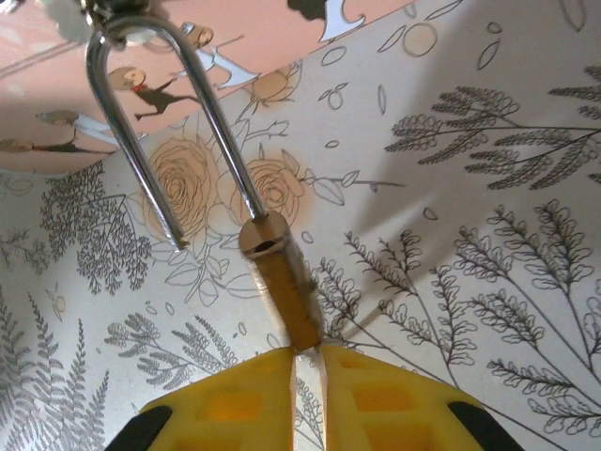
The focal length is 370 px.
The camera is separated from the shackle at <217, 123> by 86 millimeters.
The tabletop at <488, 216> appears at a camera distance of 94 millimeters.
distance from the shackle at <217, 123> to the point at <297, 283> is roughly 43 millimeters
